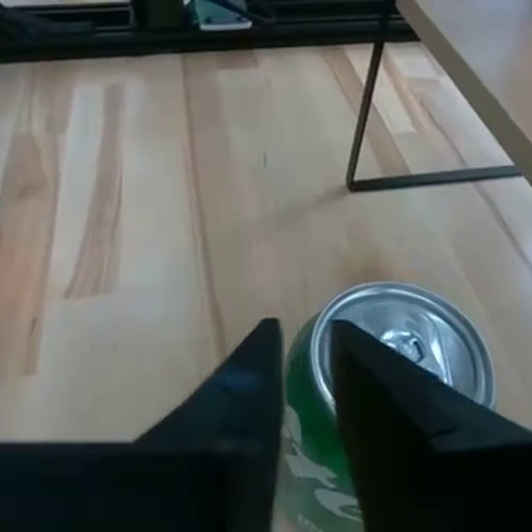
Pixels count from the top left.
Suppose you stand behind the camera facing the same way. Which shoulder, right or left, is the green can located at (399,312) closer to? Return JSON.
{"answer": "right"}

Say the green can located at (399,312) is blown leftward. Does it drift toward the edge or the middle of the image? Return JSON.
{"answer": "the middle"}

